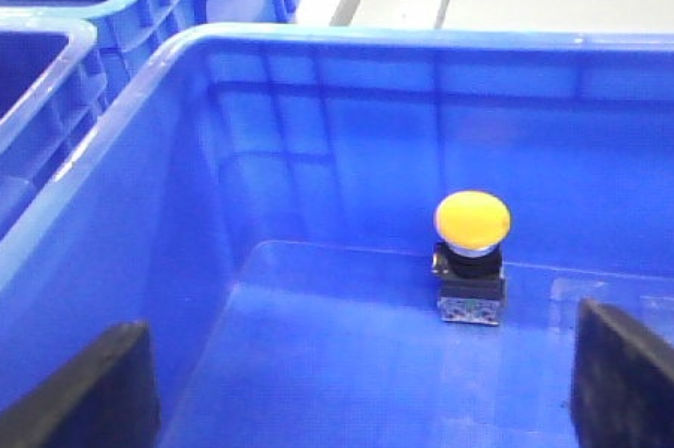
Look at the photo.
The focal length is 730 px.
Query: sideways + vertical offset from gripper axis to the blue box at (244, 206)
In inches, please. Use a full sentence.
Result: The gripper should go 2.6 inches to the left and 4.1 inches down.
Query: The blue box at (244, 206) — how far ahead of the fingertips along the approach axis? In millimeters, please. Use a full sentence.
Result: In the pointing direction, the distance still to close between the jaws and the blue box at (244, 206) is 306 millimeters.
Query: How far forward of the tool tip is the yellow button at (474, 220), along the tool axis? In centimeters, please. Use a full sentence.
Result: Along the gripper's pointing direction, the yellow button at (474, 220) lies ahead of the fingertips by 23.1 centimeters.
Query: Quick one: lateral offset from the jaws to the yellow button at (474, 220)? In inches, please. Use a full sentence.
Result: To line the gripper up with the yellow button at (474, 220), it needs to move 2.4 inches to the right.
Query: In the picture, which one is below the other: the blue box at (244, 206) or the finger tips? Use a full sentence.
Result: The finger tips appear below the blue box at (244, 206) in the picture.
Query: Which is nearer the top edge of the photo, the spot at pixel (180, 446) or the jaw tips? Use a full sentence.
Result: The jaw tips are closer to the top edge than the spot at pixel (180, 446).
